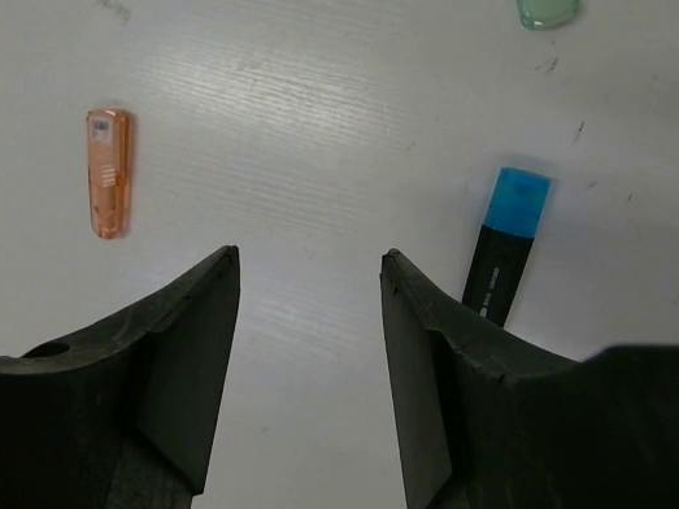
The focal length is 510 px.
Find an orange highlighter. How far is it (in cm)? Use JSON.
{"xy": [108, 170], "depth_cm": 32.4}
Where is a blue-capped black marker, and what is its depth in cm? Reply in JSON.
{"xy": [504, 244], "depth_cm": 26.8}
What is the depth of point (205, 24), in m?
0.30
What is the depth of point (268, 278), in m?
0.32
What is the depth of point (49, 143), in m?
0.34
